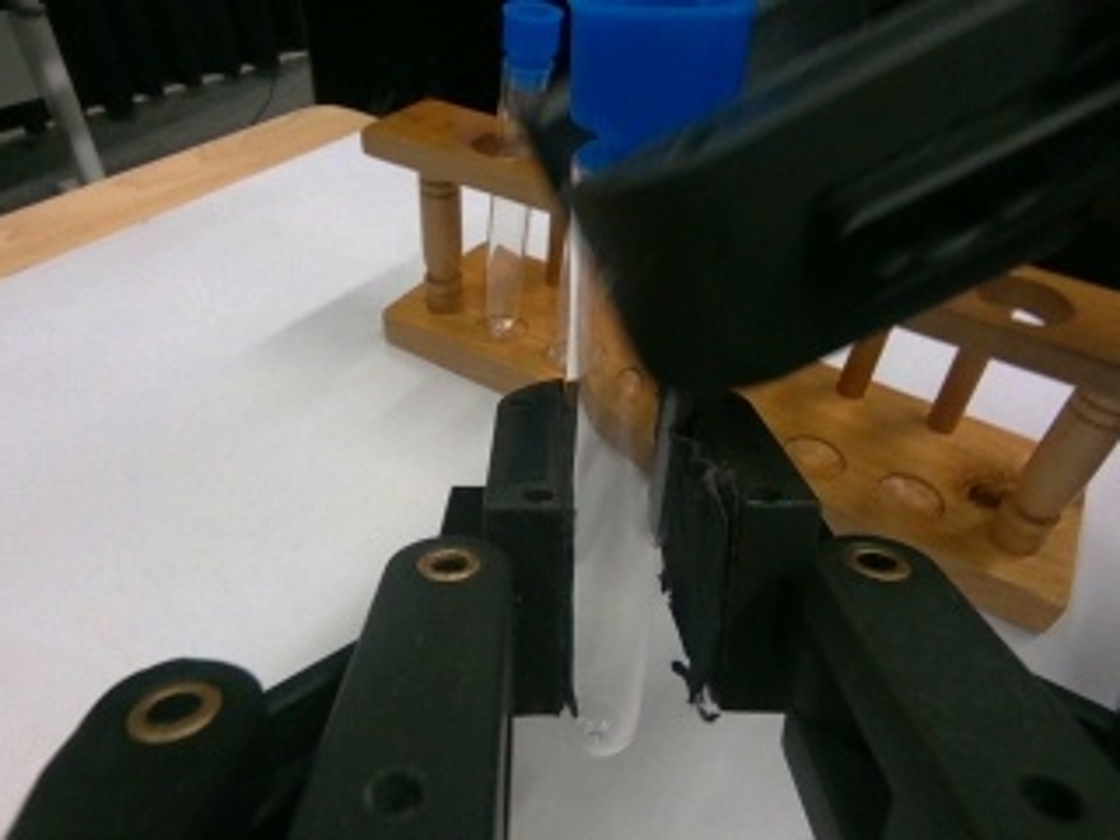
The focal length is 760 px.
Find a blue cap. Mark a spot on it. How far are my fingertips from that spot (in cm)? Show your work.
Where the fingertips would meet: pixel (616, 465), depth ≈ 11.2 cm
Blue cap: pixel (656, 47), depth ≈ 5.5 cm
Forward = object depth - fingertip depth = 5.5 - 11.2 = -5.7 cm
Right of the fingertips ≈ -0.3 cm
Down from the fingertips ≈ -3.4 cm
Distance = √(forward² + right² + down²) = √((-5.7)² + (-0.3)² + (-3.4)²) = 6.6 cm
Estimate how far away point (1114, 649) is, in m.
0.211
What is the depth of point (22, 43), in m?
1.331
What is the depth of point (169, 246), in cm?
34.6
